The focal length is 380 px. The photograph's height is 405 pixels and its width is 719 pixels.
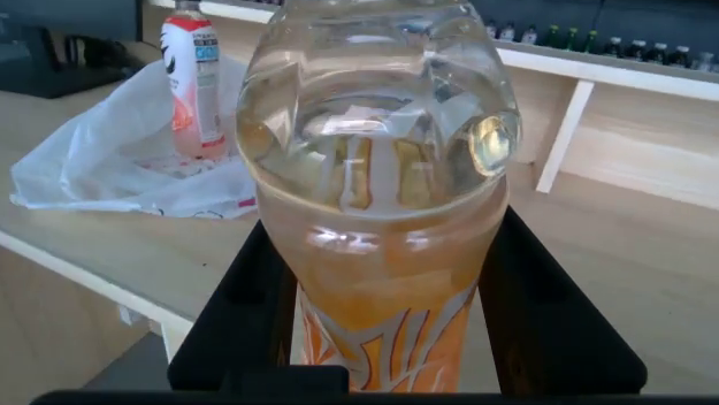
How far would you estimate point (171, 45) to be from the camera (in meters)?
0.43

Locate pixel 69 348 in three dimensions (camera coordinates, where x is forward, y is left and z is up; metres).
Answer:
(1.078, 0.844, -0.423)

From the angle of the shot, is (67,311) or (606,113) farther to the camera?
(67,311)

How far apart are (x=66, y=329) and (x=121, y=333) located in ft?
0.61

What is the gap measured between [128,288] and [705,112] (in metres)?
0.69

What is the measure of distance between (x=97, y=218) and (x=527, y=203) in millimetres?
494

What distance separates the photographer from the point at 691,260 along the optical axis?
1.372 ft

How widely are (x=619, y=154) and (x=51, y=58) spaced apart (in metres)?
1.05

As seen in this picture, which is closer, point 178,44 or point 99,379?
point 178,44

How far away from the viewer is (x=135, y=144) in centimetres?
49.9

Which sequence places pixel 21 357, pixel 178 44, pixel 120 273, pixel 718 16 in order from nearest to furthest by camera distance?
1. pixel 120 273
2. pixel 178 44
3. pixel 21 357
4. pixel 718 16

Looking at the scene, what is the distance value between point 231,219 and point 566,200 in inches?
16.85

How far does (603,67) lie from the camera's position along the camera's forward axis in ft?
1.44

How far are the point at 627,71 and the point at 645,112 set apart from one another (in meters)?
0.12

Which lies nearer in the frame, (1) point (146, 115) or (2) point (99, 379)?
(1) point (146, 115)

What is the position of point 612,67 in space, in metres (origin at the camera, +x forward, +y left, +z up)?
(0.437, -0.293, 0.157)

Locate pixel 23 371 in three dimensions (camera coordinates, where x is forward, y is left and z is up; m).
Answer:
(0.989, 0.895, -0.449)

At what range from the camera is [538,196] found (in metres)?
0.51

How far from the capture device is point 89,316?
1103 millimetres

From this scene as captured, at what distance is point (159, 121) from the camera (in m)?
0.52

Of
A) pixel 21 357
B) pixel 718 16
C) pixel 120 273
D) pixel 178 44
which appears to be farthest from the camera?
pixel 718 16

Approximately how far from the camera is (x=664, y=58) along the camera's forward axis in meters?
1.56

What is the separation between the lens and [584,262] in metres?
0.39
